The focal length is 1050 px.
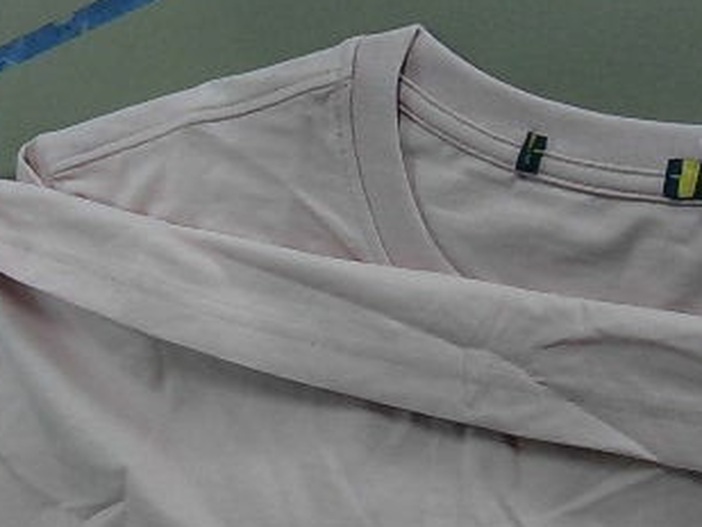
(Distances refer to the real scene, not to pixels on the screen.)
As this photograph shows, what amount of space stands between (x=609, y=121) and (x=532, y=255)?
4.7cm

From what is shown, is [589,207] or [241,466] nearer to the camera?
[589,207]

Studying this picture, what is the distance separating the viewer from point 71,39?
407mm

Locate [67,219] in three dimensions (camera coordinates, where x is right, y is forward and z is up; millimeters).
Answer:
(-104, 390, 16)

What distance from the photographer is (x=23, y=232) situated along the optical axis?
399 mm

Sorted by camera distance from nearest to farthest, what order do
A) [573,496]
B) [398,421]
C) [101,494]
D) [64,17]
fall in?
[573,496] < [398,421] < [101,494] < [64,17]

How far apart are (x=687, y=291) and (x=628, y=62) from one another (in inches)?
2.86

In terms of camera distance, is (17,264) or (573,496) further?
(17,264)

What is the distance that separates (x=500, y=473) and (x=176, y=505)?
0.383 feet

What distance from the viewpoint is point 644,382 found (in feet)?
1.02

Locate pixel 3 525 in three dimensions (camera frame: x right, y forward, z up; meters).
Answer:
(-0.130, 0.391, -0.099)

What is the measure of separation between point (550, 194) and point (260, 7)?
125 millimetres

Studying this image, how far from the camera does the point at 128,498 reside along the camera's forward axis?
372mm

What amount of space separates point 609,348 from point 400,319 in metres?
0.07

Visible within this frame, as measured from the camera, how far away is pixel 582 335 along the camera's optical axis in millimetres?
319

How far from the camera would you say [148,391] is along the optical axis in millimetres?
375

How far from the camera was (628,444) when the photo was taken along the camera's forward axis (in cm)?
30.9

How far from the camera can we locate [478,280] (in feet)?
1.09

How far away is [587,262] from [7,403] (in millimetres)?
222

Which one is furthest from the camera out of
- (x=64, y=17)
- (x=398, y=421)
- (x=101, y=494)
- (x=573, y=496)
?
(x=64, y=17)

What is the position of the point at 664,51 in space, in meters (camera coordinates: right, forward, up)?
(0.095, 0.321, 0.064)

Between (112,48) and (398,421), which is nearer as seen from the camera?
(398,421)

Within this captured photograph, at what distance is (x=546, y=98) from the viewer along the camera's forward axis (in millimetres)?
333
